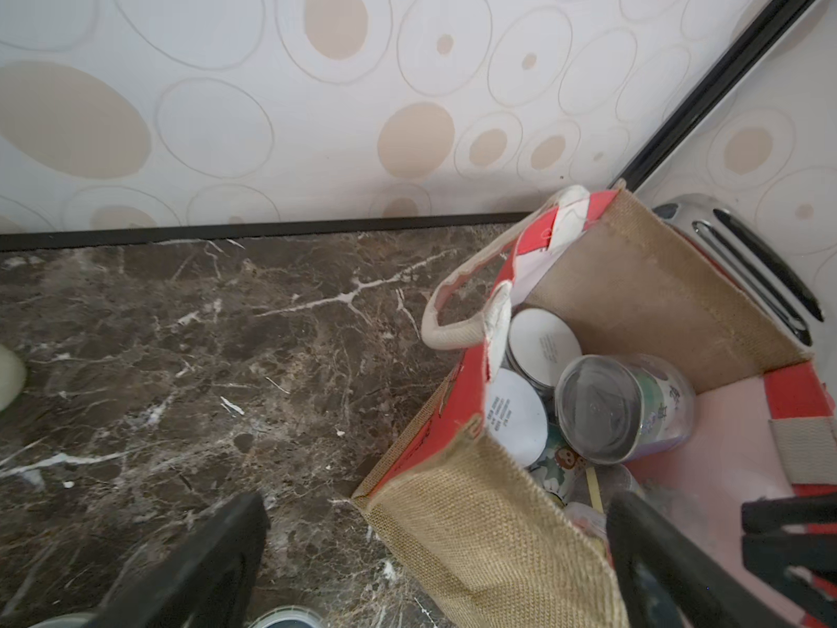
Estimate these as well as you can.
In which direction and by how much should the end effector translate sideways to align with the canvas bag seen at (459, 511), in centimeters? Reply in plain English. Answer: The arm's lateral step to align the jaws with the canvas bag seen at (459, 511) is 1.2 centimeters right.
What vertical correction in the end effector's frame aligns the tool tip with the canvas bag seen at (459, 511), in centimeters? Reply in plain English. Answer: The TCP, moving up or down in the gripper's frame to center on the canvas bag seen at (459, 511), needs to go 8.5 centimeters down.
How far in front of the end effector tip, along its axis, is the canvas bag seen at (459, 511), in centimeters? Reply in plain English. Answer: Along the tool axis, the canvas bag seen at (459, 511) sits beyond the tool tip by 6.1 centimeters.
